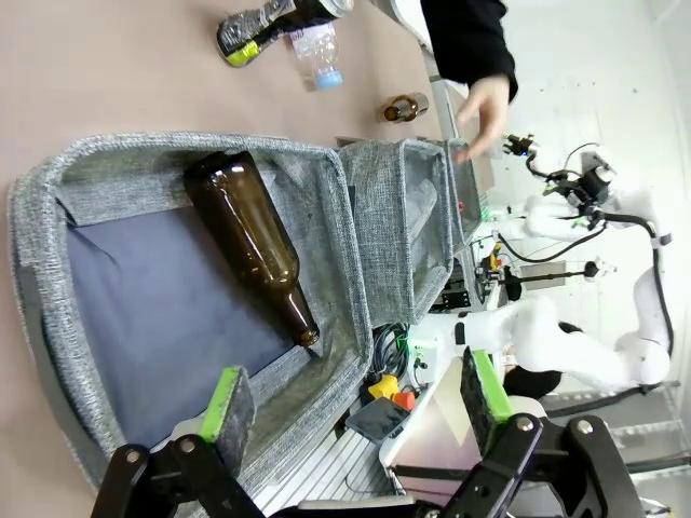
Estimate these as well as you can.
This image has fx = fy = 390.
Input: Depth to point column 609, row 104, please.
Output: 2.5 m.
Input: What's the distance to point column 419, row 476 from the camera position?
Output: 0.6 m.
Input: Point column 636, row 78 is how far from the camera?
Output: 2.2 m.
Input: Which is nearer in depth, point column 473, row 244 or point column 509, row 350?
Output: Point column 509, row 350.
Input: Where along the depth axis is point column 586, row 50, counting from the camera?
Output: 2.4 m.
Input: Point column 609, row 104 from point column 419, row 476, distance?
Output: 3.2 m.
